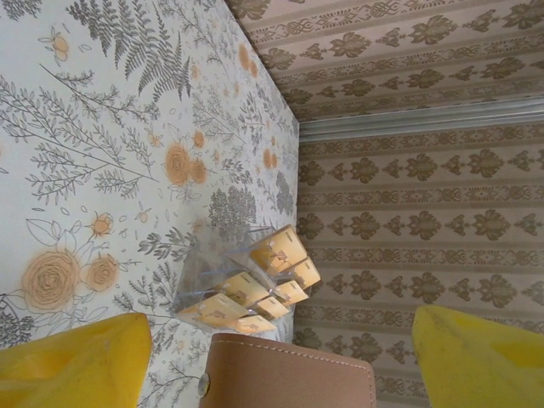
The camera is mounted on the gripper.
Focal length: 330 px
| Tool tip up/down in camera frame to the leather | Down. |
| the leather sideways correction | Left: 0.009 m. |
| the leather approach-axis distance ahead of gripper | 0.011 m. |
